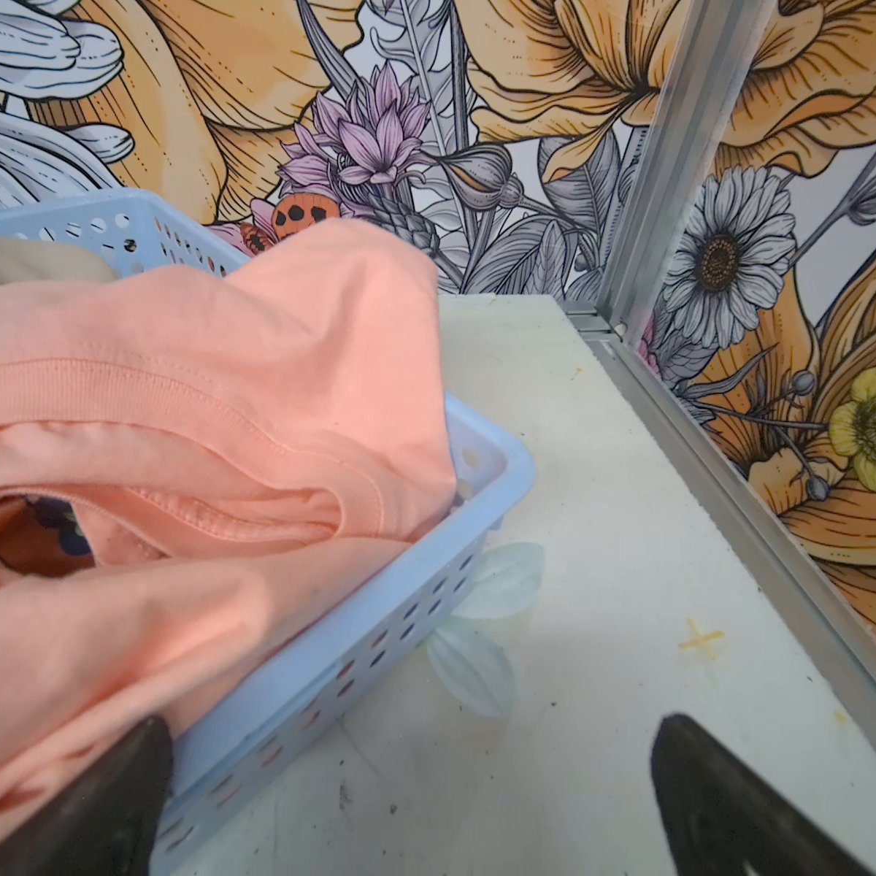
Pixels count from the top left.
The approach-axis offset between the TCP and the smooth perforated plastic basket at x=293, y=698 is 17 mm.
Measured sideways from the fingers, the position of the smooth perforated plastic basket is 27 mm left.
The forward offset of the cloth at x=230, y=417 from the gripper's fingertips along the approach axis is 87 mm.
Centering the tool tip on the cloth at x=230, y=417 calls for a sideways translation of 58 mm left.
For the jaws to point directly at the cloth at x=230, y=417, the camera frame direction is up.
